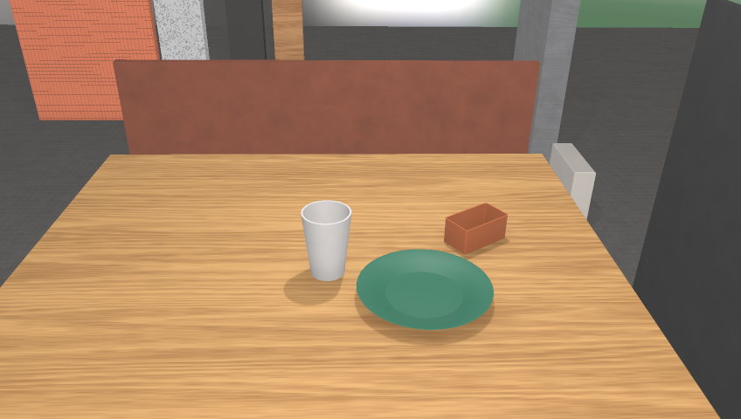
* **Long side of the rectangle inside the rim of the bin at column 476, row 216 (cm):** 9.4 centimeters
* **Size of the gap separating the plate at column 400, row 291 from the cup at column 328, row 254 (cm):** 3.0 centimeters
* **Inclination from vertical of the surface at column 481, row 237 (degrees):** 0 deg
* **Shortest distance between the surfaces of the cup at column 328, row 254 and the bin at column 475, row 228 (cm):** 18.3 centimeters
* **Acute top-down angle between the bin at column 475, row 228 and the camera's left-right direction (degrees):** 36 deg
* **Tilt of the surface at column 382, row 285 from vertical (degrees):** 69 deg
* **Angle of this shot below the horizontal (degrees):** 29 deg
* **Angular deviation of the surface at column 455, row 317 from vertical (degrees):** 70 deg
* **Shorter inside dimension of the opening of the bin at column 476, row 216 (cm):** 5.1 centimeters
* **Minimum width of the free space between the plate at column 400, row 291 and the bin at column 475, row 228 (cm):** 3.7 centimeters
